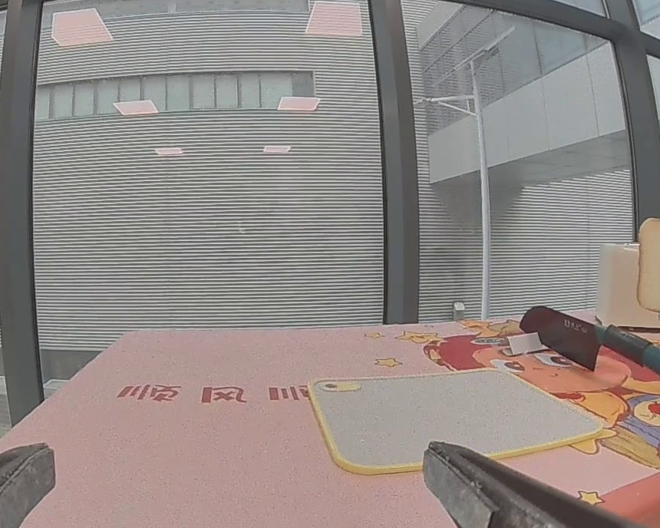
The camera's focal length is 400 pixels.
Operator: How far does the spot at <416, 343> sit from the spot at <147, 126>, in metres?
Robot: 1.26
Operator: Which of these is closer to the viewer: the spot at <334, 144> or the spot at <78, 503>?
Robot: spot at <78, 503>
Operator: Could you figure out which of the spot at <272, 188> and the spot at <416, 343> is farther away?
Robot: spot at <272, 188>
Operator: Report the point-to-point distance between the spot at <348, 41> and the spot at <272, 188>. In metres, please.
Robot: 0.70
